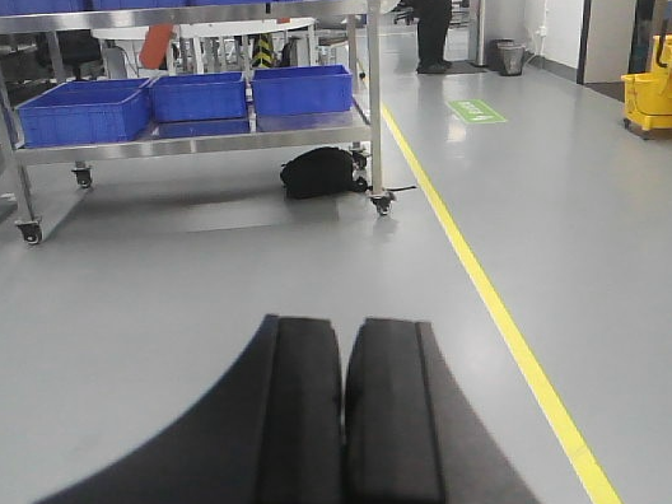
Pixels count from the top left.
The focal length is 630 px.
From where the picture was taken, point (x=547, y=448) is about 1.39 metres away.
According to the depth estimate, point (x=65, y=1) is 2.23 metres from the camera.
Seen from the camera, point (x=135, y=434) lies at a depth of 1.47 metres.
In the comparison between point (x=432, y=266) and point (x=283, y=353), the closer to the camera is point (x=283, y=353).
